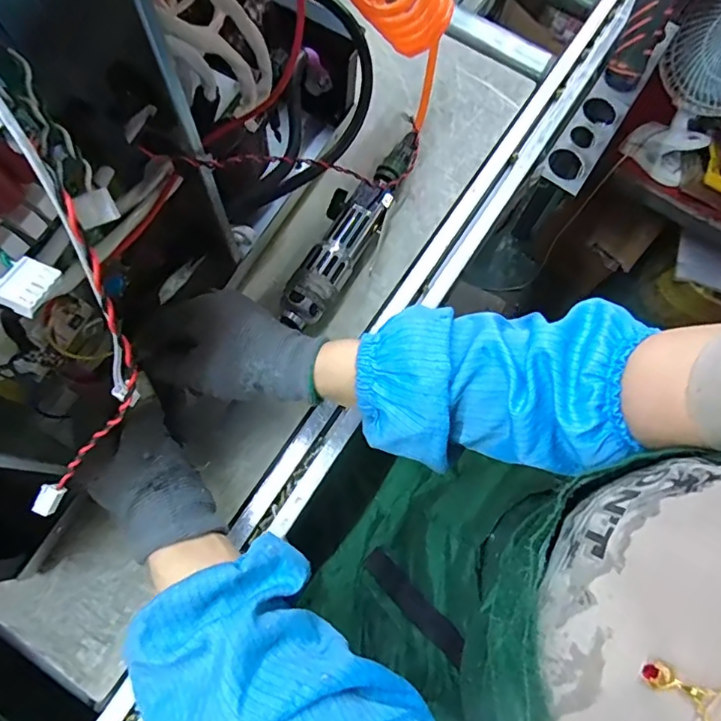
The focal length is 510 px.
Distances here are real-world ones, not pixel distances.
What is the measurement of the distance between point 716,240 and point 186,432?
41.30 inches

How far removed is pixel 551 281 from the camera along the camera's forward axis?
4.438ft

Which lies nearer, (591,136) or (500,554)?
(500,554)

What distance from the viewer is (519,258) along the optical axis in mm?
1299

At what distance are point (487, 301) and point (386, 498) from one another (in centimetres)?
68.8

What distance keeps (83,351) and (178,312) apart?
7.1 cm

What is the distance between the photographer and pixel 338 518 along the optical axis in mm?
594

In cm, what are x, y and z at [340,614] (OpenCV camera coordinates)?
(-1.9, 24.6, 49.1)

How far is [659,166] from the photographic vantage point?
949 mm

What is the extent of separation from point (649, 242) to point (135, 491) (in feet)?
3.74

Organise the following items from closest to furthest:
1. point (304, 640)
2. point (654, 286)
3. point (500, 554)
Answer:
1. point (304, 640)
2. point (500, 554)
3. point (654, 286)

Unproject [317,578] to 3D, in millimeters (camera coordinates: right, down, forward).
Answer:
(-44, 224, 521)

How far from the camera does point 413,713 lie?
1.022 ft

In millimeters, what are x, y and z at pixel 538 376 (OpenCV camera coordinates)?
(109, 10, 311)

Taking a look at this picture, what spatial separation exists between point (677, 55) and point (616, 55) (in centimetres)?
34.4

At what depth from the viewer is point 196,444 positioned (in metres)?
0.41

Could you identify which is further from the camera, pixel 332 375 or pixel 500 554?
pixel 500 554

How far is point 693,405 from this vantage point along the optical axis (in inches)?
9.83

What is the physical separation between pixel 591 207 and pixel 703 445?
98.7 centimetres

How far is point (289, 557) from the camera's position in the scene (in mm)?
325

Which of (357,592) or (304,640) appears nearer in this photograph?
(304,640)

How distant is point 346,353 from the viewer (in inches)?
13.74

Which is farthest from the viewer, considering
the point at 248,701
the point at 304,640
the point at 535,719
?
the point at 304,640
